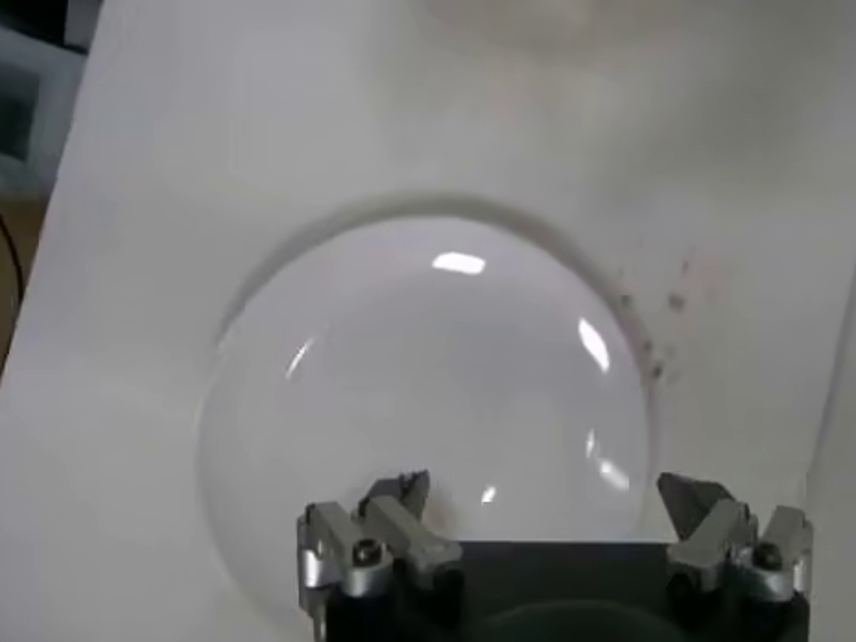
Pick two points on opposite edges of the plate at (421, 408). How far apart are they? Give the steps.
Actual span ≈ 32.4 cm
Edge pixels: (199, 438), (632, 355)
Span in the image = √((632 − 199)² + (438 − 355)²) = 441 px
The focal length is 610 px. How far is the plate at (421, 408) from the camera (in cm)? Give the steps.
Distance from the camera = focal length × actual span / span in the image = 610 × 32.4 / 441 = 44.8 cm
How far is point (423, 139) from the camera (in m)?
0.462
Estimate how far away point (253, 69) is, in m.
0.440
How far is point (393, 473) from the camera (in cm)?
45.5
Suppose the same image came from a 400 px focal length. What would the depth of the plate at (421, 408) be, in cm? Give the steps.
Distance from the camera = focal length × actual span / span in the image = 400 × 32.4 / 441 = 29.4 cm
